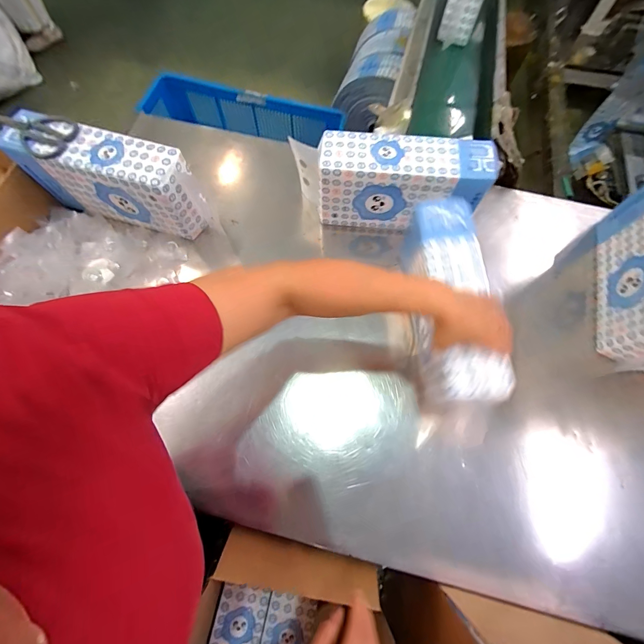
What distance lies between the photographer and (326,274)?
0.37m

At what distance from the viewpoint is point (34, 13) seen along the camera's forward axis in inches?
73.13

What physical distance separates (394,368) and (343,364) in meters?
0.10

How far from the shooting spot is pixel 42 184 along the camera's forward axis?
64.3 cm

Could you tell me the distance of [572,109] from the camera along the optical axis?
1935mm

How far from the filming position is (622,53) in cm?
182.2

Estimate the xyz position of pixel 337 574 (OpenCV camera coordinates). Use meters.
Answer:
(0.026, 0.395, 0.487)

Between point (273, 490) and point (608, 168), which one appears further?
point (608, 168)

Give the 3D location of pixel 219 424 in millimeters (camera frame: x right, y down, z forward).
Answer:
(-179, 181, 564)

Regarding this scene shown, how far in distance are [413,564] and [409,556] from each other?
12 millimetres

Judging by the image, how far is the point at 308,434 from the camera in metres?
0.57

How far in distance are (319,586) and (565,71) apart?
2.67m

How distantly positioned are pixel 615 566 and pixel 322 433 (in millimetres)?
554

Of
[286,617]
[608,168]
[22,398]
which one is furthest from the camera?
[608,168]

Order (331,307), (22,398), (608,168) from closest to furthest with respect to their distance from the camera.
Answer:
(22,398)
(331,307)
(608,168)

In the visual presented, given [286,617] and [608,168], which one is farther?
[608,168]

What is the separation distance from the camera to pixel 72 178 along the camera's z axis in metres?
0.60

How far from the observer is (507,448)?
0.54m

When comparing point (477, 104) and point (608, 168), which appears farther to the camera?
point (608, 168)

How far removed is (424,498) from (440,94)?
118.9cm

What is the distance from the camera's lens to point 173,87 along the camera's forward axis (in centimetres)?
132.9

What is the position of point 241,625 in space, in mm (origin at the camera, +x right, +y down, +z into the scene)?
(-148, 560, 577)

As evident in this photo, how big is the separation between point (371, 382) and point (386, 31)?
170.8cm
